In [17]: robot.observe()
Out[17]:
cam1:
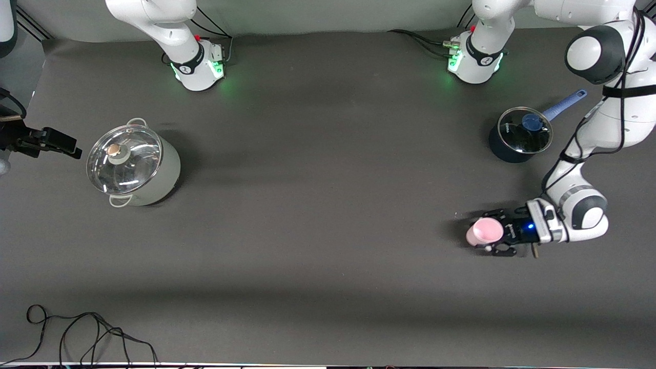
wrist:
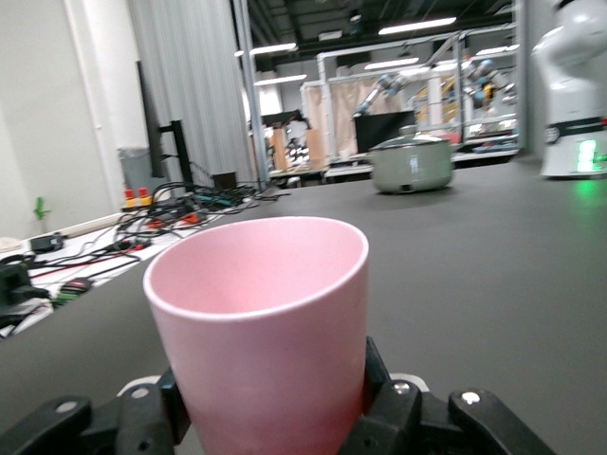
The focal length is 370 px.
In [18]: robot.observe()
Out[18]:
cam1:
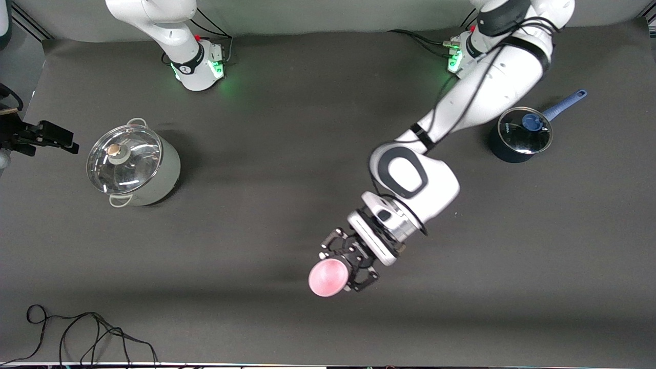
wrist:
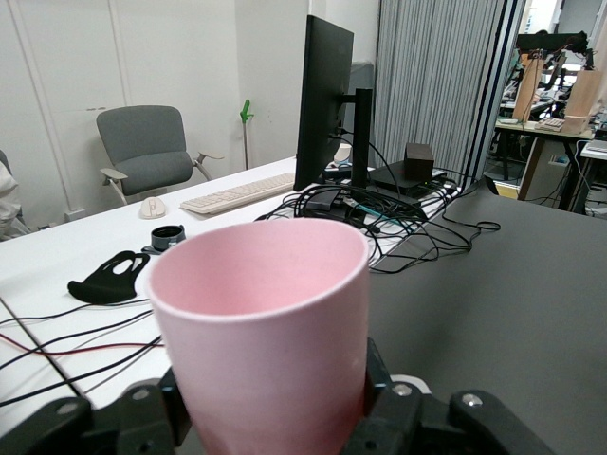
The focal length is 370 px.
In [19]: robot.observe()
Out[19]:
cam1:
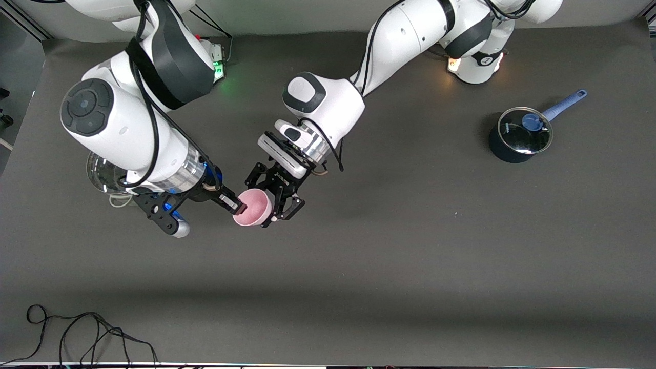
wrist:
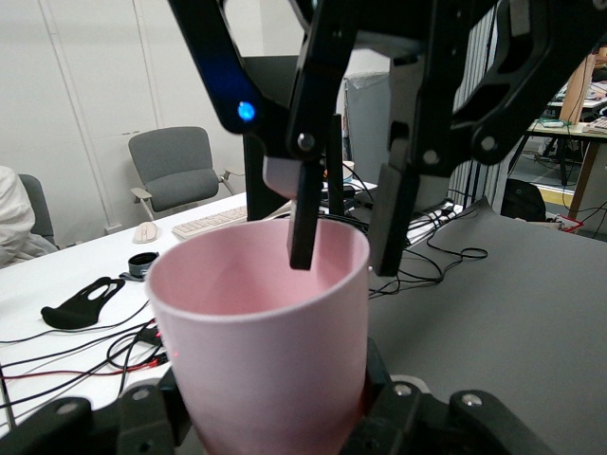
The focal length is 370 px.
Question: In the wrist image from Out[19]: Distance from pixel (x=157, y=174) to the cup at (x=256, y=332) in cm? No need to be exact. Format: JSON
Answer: {"value_cm": 214}

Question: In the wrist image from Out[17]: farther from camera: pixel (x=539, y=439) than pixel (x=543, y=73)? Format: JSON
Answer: {"value": false}

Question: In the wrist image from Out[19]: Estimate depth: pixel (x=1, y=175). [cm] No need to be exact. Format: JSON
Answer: {"value_cm": 98}

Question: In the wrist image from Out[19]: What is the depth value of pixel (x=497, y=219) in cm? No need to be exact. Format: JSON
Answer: {"value_cm": 108}

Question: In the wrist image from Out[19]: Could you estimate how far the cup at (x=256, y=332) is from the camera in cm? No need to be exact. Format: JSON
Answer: {"value_cm": 8}

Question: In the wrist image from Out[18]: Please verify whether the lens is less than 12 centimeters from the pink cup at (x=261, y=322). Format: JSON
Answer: {"value": true}

